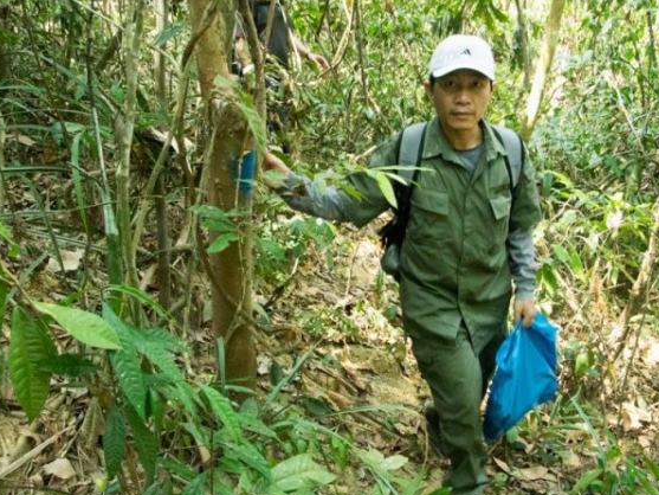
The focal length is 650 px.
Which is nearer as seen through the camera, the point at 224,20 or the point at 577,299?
the point at 224,20

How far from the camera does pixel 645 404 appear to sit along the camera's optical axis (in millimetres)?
3297

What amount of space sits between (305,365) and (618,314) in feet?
6.56

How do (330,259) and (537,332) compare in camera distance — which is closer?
(537,332)

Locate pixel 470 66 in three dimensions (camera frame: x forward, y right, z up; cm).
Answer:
(228, 50, 63)

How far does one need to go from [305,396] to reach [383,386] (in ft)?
2.48

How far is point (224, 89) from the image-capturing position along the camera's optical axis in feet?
5.33

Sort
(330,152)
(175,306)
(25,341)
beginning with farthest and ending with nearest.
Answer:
(330,152), (175,306), (25,341)

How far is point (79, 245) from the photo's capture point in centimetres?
228

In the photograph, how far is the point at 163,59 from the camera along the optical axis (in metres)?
2.08

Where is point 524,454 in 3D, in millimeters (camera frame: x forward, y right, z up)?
(2984, 908, -961)

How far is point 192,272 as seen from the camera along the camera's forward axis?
2.03 meters

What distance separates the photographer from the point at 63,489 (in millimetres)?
1798

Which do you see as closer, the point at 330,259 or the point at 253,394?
the point at 253,394

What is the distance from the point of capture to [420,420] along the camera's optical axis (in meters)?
3.00

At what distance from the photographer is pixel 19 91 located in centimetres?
277

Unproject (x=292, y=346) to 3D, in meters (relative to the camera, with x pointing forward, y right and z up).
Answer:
(2.88, -0.16, -0.44)

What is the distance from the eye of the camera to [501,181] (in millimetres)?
2462

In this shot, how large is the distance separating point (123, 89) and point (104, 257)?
687 mm

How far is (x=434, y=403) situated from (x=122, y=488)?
146 cm

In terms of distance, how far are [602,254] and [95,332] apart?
3011 mm

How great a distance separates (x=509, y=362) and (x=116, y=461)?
5.59 feet

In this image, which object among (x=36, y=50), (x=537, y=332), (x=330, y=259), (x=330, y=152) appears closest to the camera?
(x=36, y=50)
